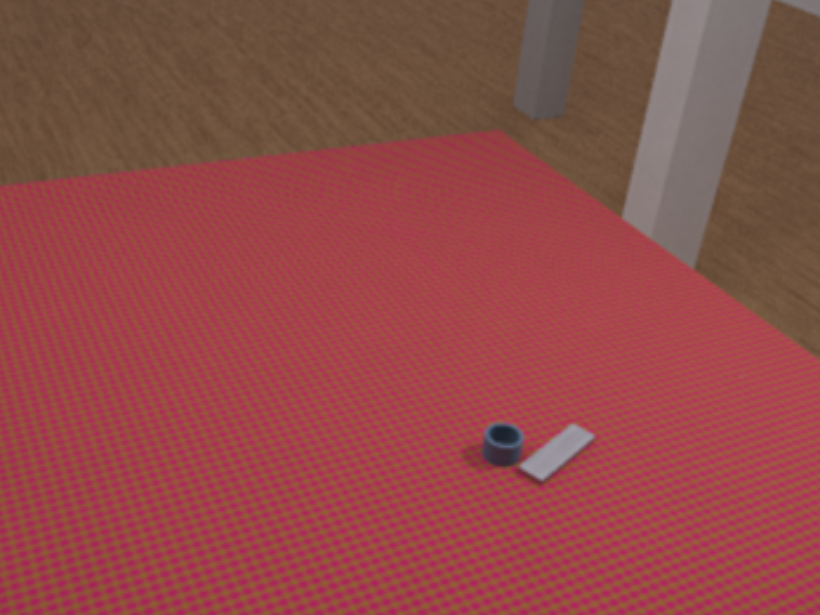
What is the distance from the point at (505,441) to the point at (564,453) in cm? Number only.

4.7

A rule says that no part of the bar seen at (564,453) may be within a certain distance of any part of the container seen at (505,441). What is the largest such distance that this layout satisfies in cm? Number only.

0.6

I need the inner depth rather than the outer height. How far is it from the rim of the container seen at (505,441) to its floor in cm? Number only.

1.5

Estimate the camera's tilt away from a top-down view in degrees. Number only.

58

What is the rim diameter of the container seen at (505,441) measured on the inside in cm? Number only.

2.5

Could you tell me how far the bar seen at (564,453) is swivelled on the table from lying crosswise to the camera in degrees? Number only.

49

